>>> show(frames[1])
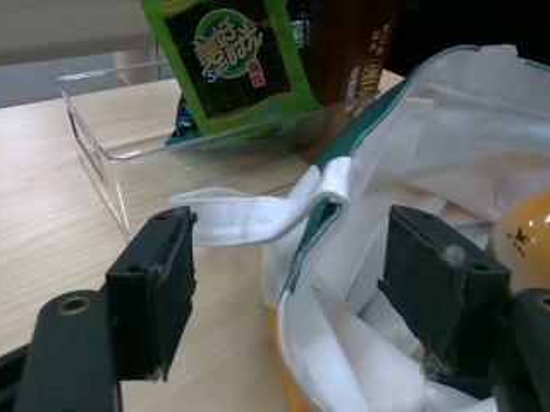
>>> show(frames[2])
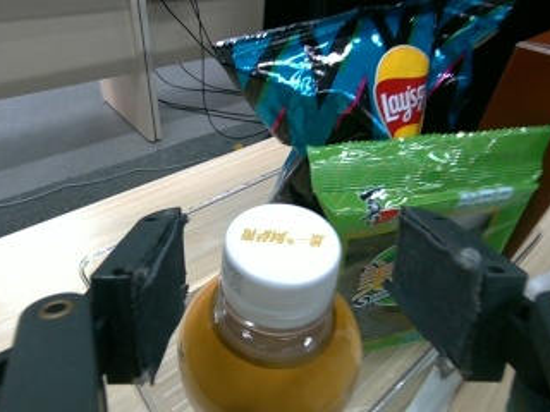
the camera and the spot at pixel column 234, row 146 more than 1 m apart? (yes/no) Yes.
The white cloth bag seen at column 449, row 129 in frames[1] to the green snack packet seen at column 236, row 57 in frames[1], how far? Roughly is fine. ~0.17 m.
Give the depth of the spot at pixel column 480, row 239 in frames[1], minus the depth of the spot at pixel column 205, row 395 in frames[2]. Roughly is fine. 0.21 m.
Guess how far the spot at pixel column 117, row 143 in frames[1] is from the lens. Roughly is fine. ~0.38 m.
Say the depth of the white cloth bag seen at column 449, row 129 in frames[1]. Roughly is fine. ~0.27 m.
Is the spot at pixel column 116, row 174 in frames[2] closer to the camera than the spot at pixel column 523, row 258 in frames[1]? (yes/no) No.
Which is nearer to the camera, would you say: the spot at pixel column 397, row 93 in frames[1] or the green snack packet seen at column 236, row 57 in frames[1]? The spot at pixel column 397, row 93 in frames[1].
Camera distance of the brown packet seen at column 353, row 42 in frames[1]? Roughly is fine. ~0.30 m.
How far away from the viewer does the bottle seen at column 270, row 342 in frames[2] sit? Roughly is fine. ~0.10 m.
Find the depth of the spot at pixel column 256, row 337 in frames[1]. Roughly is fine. ~0.23 m.
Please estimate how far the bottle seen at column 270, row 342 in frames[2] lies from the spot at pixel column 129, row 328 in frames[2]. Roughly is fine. ~0.04 m.
